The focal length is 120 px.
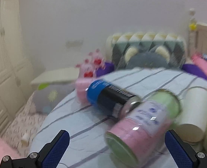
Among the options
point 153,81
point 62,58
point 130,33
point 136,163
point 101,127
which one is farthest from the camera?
point 62,58

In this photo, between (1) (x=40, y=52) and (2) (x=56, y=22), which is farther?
(1) (x=40, y=52)

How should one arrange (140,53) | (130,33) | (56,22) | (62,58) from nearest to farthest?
(140,53)
(130,33)
(56,22)
(62,58)

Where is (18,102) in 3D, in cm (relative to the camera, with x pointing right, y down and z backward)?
(-131.2, 23.6, -140.3)

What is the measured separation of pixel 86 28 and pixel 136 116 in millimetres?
1233

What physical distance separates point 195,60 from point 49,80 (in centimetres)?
155.0

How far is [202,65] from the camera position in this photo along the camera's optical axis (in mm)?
718

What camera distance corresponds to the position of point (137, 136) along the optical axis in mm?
118

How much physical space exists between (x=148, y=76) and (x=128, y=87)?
0.09 metres

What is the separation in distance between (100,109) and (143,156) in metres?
0.14

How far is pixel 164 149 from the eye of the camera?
144 millimetres

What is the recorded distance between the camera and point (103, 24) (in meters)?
1.09

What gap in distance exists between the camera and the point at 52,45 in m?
1.39

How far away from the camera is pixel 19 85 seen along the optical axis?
1.43 meters

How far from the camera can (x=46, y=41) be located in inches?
54.40

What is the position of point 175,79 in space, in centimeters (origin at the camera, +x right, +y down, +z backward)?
(23.3, -2.2, -32.5)

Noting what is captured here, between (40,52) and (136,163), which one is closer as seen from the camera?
(136,163)

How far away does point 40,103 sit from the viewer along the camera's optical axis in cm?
97.5

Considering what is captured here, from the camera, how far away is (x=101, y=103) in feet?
0.73

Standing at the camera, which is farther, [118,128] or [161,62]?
[161,62]

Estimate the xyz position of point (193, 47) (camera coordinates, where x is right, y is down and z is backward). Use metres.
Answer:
(0.885, -0.409, -0.863)

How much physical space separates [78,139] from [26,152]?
77.7cm

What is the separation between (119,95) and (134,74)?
21.5cm
